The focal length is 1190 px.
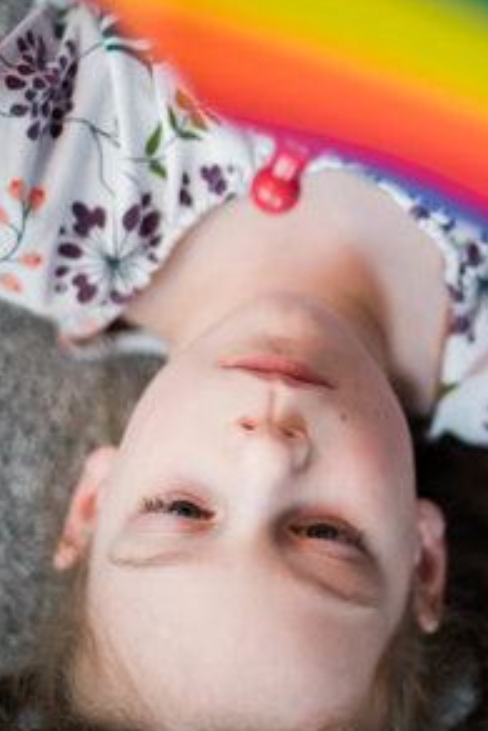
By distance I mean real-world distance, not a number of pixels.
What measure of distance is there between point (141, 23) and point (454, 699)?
45 centimetres

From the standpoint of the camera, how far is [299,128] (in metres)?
0.56

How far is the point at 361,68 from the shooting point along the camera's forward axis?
453 mm

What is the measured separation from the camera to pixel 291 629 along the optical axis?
0.52 m

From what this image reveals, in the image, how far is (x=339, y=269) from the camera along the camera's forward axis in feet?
2.03

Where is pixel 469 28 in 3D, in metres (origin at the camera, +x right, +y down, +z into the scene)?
(0.08, -0.12, 0.41)

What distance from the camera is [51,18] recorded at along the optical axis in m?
0.61

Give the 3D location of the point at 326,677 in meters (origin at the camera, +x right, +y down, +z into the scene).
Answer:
(0.04, 0.14, 0.54)

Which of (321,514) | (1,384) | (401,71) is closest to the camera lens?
(401,71)

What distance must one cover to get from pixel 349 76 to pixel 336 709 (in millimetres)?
291

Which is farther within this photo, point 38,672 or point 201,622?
point 38,672

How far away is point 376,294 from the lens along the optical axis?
2.08 ft

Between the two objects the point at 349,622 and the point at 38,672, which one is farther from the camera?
the point at 38,672

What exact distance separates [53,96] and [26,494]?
26 centimetres

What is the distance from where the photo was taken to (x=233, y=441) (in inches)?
20.0

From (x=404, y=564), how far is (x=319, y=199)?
19 cm

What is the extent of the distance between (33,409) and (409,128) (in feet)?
1.09

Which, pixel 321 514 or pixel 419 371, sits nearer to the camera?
pixel 321 514

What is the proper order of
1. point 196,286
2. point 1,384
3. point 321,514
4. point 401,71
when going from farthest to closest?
point 1,384, point 196,286, point 321,514, point 401,71

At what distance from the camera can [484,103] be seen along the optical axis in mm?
461

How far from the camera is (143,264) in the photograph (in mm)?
626

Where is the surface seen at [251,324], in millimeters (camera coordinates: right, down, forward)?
(4, -19, 554)

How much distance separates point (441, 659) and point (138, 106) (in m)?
0.36
